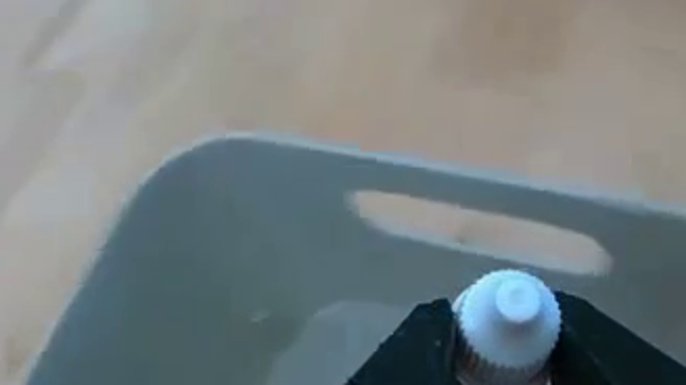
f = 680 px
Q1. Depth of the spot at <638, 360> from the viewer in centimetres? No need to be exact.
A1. 8

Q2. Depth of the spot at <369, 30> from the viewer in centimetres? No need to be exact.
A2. 26

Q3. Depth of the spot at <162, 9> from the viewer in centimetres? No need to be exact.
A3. 30

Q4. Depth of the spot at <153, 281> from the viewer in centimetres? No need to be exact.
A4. 15

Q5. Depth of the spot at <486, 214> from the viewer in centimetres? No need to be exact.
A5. 20

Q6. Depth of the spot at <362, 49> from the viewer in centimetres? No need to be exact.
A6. 25

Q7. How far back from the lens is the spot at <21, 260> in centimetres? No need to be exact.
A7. 26

